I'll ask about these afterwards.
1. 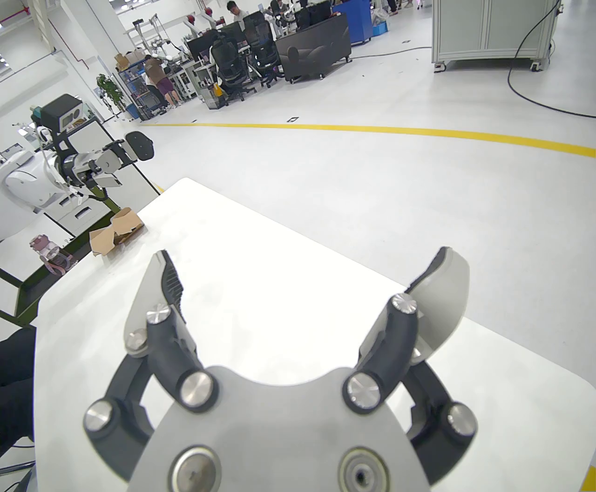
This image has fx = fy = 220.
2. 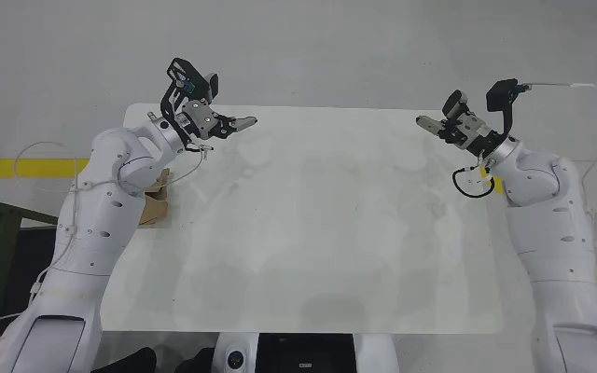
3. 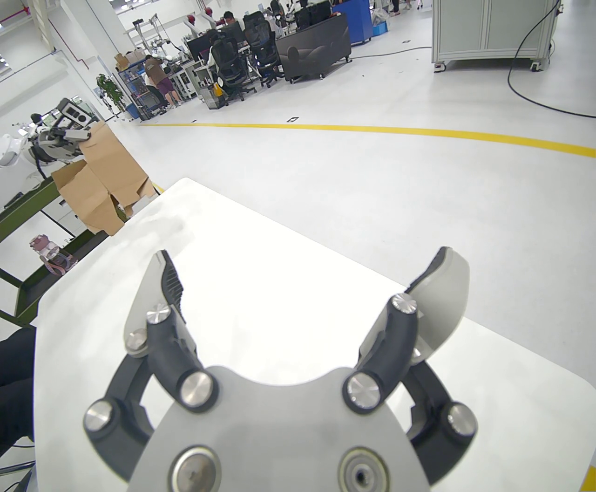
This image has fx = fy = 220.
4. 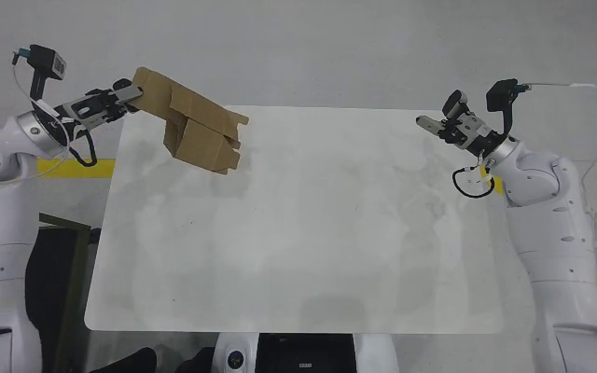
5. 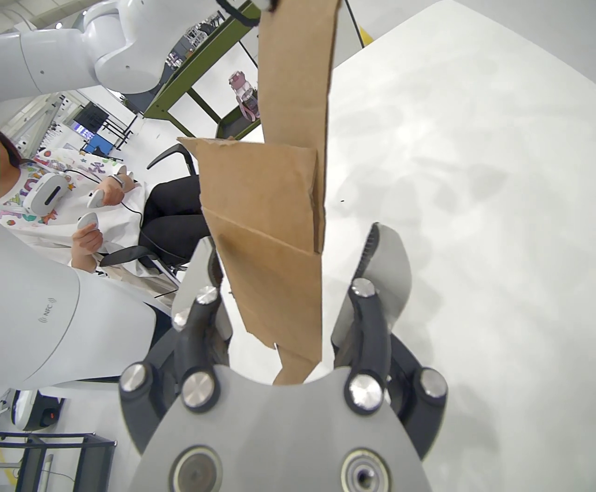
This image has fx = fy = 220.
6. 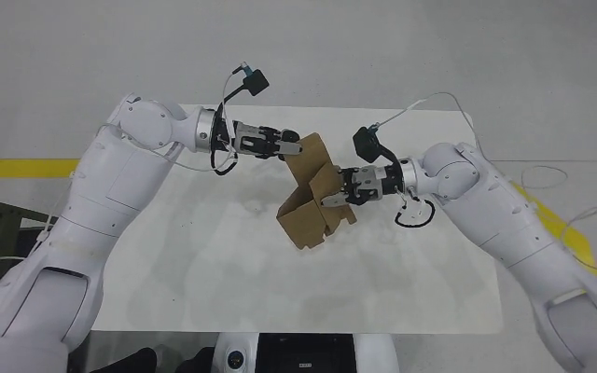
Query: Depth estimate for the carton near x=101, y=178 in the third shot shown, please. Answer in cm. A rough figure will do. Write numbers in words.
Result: Forty-four centimetres.
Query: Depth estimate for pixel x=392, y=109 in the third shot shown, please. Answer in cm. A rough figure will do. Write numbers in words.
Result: One hundred ninety-five centimetres.
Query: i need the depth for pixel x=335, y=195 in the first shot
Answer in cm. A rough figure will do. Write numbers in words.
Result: One hundred forty-one centimetres.
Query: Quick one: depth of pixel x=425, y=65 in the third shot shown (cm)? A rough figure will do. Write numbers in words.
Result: Two hundred forty-six centimetres.
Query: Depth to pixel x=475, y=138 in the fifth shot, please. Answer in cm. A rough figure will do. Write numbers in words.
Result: Twenty-five centimetres.
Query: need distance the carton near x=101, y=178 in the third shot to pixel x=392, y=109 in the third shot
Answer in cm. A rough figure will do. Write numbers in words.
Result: Two hundred twenty-three centimetres.
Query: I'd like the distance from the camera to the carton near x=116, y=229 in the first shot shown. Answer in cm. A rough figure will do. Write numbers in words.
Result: Fifty-nine centimetres.
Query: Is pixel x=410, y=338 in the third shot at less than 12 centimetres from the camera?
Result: Yep.
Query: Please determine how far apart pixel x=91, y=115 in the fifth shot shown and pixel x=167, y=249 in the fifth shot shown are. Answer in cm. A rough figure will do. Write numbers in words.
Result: Five hundred twenty centimetres.
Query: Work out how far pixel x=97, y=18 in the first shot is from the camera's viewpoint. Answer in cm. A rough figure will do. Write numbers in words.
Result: Three hundred eight centimetres.
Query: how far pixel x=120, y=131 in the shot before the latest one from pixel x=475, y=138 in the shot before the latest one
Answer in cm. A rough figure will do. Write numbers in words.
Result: Five hundred seventy-six centimetres.
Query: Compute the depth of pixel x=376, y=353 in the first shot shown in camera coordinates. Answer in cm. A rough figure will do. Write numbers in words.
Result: Six centimetres.
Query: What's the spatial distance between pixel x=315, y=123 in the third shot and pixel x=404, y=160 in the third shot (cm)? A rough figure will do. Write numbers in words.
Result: One hundred ten centimetres.
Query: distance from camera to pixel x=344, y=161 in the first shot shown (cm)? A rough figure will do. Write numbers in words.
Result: One hundred sixty-three centimetres.
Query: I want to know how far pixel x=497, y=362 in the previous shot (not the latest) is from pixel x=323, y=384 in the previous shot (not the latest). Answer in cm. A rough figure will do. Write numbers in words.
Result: Twenty centimetres.
